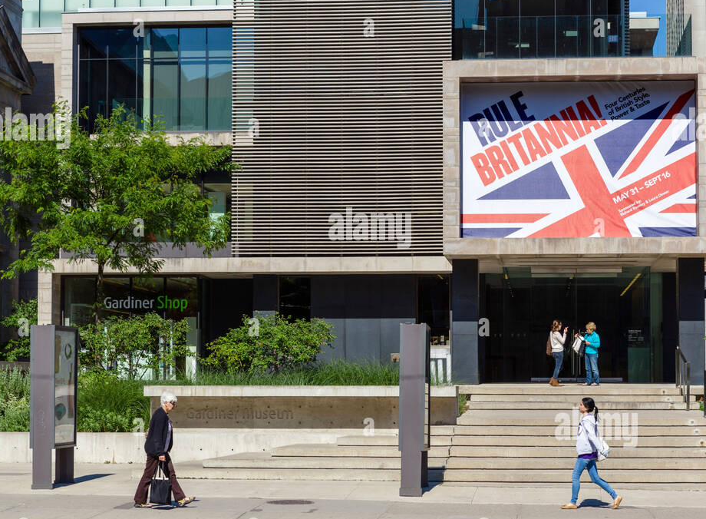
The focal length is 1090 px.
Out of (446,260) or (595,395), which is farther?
(446,260)

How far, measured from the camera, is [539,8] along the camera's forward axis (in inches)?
1187

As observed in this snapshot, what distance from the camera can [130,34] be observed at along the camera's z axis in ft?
121

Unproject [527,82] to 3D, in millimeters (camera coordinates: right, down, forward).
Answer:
(4197, -4253, 26177)

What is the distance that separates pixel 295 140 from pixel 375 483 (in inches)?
613

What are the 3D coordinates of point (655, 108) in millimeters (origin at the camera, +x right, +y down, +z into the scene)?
(7195, -3584, 25830)

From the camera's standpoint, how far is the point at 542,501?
17827mm

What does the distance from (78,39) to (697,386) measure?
23480mm

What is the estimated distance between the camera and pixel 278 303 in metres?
33.8

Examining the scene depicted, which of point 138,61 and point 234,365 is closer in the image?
point 234,365

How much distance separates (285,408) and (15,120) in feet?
42.1

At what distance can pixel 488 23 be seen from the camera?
27884 mm

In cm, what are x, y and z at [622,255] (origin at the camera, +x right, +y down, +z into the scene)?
(624, -10, 2516)

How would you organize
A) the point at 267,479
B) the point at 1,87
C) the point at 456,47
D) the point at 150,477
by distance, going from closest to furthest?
the point at 150,477 → the point at 267,479 → the point at 456,47 → the point at 1,87

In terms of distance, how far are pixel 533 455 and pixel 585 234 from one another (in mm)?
6594

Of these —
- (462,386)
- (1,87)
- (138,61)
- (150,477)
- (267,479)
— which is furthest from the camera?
(1,87)

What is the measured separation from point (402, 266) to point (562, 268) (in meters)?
6.10

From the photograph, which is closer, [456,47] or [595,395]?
[595,395]

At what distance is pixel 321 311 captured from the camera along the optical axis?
110ft

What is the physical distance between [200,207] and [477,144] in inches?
298

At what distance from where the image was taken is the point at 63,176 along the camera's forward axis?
27987mm

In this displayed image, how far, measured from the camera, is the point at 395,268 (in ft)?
108

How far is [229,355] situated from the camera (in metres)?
25.9
